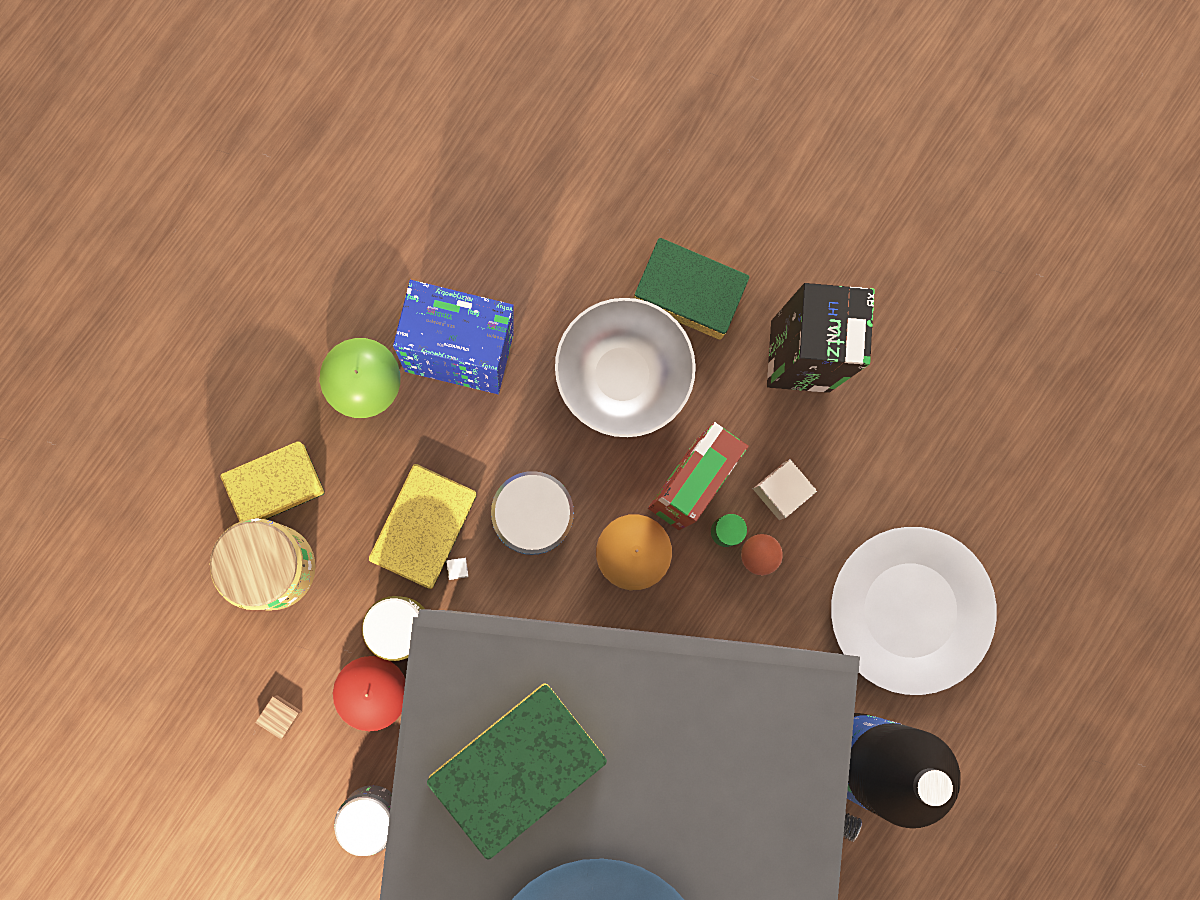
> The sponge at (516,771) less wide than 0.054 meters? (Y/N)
N
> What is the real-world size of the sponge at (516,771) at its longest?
0.11 meters
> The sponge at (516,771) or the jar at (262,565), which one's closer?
the sponge
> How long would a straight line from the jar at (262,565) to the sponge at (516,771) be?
0.51 meters
